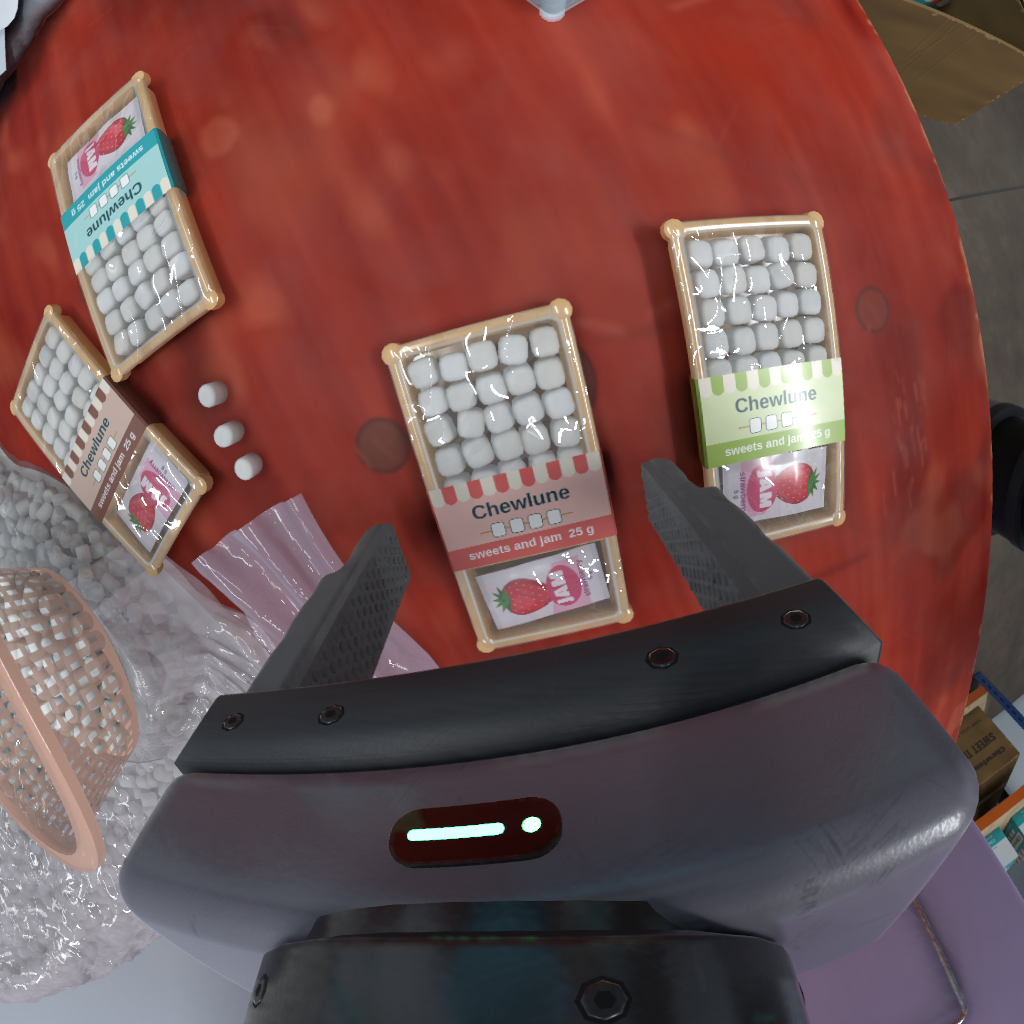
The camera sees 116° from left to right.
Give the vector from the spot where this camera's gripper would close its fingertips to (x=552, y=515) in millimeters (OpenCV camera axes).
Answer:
(12, -2, 11)

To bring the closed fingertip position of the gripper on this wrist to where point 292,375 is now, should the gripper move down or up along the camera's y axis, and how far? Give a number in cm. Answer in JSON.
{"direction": "up", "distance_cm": 6.0}

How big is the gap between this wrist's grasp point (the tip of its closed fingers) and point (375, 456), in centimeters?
6.8

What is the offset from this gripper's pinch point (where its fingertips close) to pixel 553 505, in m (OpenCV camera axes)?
(0.013, -0.006, 0.009)

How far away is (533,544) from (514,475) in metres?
0.030

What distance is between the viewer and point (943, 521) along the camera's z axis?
21.4 centimetres

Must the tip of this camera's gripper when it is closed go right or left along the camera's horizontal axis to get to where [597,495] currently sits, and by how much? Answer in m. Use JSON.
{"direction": "right", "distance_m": 0.030}

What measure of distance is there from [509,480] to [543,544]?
3.0 centimetres

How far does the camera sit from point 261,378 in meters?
0.191

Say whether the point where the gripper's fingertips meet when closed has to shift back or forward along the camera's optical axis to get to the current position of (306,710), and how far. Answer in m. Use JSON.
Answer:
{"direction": "back", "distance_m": 0.113}

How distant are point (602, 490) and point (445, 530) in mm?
64

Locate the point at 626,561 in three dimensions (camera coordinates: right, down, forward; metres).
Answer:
(0.051, 0.022, 0.221)

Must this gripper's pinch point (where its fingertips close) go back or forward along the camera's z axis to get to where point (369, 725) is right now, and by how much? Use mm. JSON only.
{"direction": "back", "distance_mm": 119}

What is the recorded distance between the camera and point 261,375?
19.1cm

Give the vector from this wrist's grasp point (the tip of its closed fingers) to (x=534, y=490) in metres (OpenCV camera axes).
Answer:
(0.005, -0.012, 0.007)

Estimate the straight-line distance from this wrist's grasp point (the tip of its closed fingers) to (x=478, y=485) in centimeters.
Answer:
2.2

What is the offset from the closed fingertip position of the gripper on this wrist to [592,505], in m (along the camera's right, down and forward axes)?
(0.028, -0.006, 0.009)

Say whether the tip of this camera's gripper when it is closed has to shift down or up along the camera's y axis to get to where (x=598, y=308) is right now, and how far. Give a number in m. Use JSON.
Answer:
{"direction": "up", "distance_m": 0.082}

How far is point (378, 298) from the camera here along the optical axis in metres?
0.181

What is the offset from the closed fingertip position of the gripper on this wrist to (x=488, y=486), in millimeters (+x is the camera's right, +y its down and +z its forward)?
(-12, -13, 6)
